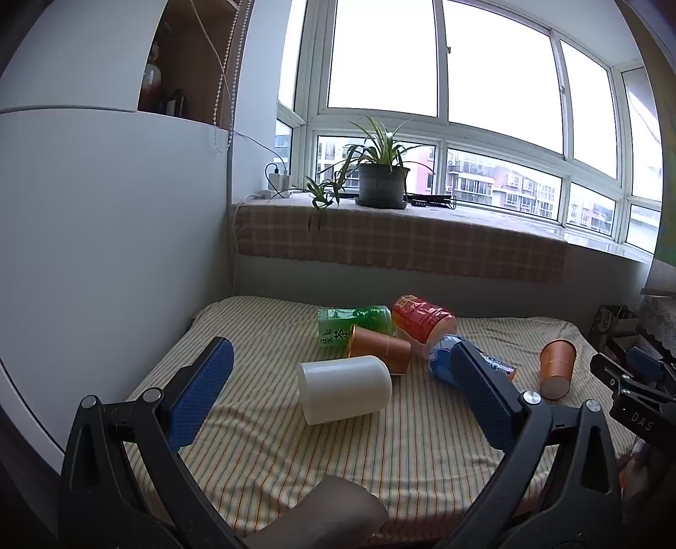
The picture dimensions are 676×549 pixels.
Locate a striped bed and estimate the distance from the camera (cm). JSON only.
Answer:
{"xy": [338, 443], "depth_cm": 23.6}

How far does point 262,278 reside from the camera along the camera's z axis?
0.656 m

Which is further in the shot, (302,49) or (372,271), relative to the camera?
(302,49)

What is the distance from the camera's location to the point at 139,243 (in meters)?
0.335

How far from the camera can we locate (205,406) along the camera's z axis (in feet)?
0.245

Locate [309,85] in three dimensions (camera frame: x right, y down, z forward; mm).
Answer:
(-159, -939, 1103)

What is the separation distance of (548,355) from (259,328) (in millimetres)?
500

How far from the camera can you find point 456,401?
29.2 centimetres

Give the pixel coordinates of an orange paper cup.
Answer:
(557, 370)

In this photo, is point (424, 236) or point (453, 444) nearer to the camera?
point (453, 444)

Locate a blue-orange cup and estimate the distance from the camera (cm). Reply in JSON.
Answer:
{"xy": [441, 362], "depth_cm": 31.8}

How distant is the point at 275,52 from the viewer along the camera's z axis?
637 millimetres

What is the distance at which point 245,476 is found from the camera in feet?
0.584

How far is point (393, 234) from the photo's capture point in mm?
587

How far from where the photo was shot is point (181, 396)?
0.063 meters

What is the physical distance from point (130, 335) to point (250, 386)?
0.233 metres

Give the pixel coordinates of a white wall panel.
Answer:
(105, 254)

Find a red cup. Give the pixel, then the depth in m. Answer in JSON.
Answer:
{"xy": [423, 323], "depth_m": 0.362}

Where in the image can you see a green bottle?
(352, 320)

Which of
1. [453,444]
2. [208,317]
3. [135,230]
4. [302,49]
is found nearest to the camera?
[453,444]

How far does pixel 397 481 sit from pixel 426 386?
159 millimetres

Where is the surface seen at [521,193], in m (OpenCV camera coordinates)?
(1.058, -0.432, 1.200)

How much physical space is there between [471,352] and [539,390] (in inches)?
14.35
